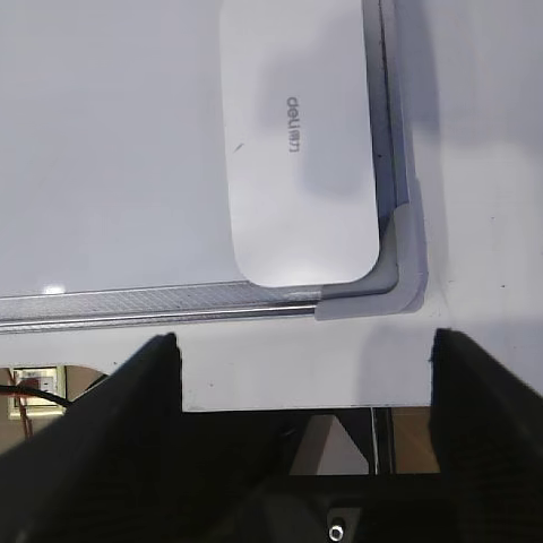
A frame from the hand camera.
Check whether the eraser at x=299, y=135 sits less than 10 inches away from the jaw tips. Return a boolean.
true
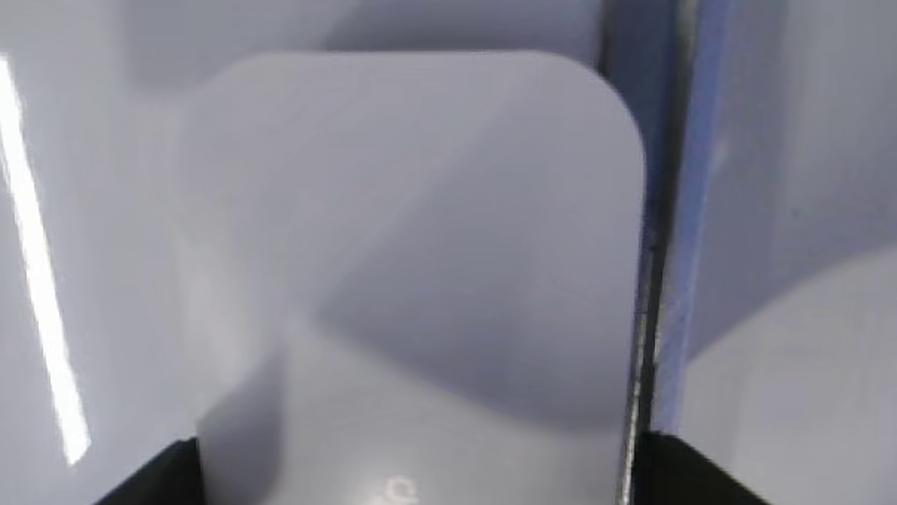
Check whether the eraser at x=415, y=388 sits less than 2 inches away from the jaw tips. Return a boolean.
true
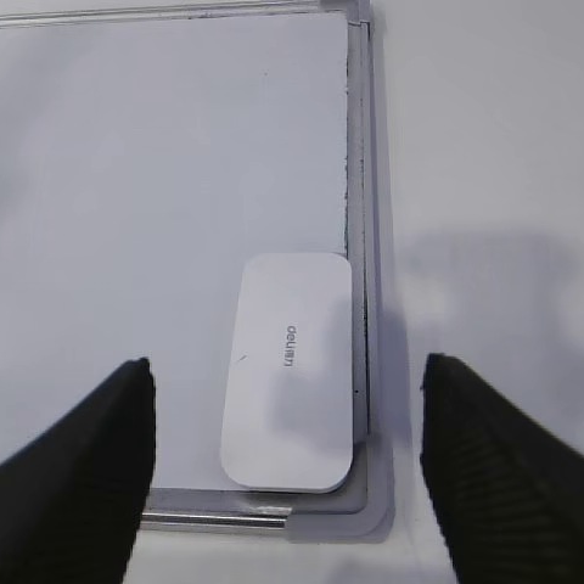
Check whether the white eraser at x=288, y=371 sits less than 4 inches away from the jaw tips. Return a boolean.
false
